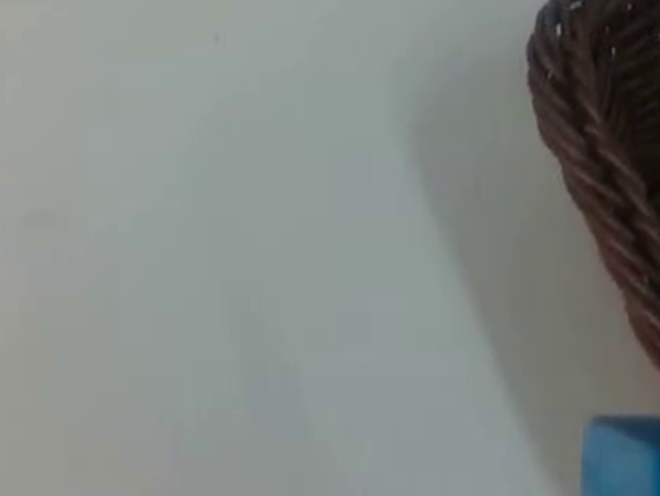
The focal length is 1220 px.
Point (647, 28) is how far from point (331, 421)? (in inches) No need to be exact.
5

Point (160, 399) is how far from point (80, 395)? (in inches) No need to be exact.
1

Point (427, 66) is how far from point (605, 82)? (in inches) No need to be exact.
4

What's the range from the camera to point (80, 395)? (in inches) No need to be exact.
14

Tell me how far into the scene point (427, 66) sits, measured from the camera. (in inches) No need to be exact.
16

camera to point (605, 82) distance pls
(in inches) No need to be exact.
13

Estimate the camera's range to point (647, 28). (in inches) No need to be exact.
13

